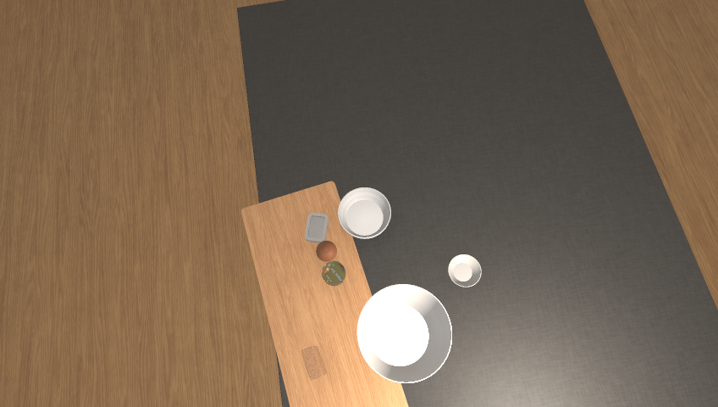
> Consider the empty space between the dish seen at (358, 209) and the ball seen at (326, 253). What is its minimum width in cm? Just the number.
4.6
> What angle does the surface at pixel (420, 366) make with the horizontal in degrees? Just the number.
79
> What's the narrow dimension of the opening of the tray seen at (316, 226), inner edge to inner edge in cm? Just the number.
4.0
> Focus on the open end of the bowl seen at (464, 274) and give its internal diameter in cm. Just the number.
8.4
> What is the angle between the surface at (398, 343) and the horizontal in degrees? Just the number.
0
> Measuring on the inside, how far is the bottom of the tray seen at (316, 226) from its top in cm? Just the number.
1.1
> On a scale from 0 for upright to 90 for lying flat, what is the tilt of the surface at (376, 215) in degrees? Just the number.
90
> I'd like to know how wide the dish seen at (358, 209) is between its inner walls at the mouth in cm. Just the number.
14.0
